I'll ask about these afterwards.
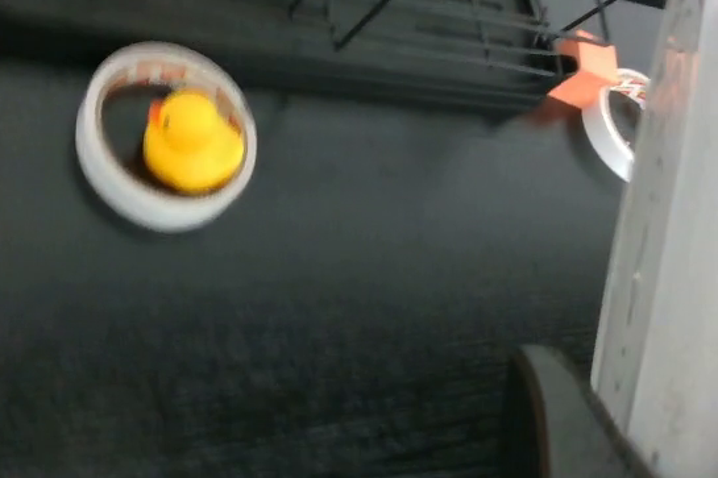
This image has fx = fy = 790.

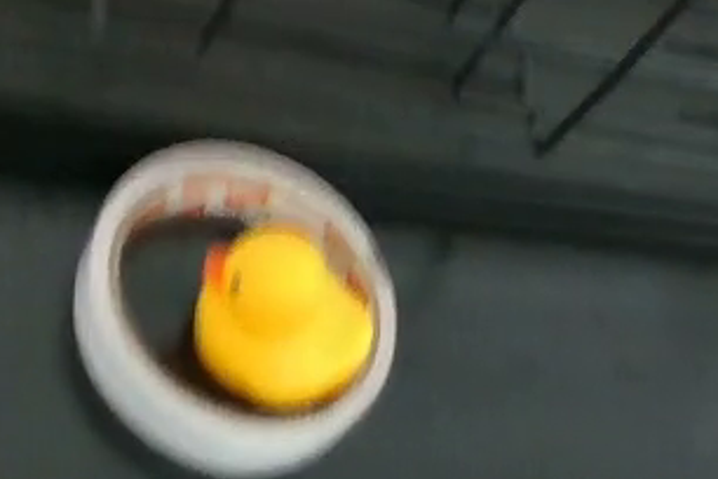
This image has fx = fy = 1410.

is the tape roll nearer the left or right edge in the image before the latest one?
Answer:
left
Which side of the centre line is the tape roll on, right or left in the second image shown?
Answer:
left
